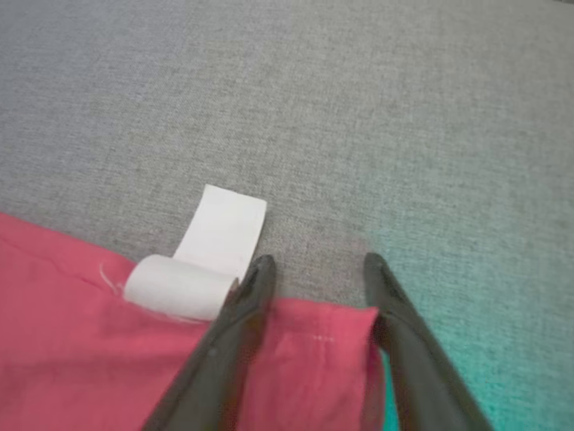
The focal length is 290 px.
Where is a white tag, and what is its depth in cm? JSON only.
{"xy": [182, 285], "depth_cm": 8.5}
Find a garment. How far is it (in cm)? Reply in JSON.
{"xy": [57, 360], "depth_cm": 8.8}
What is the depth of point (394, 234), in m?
0.102
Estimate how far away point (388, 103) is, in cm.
12.1
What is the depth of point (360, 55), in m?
0.132
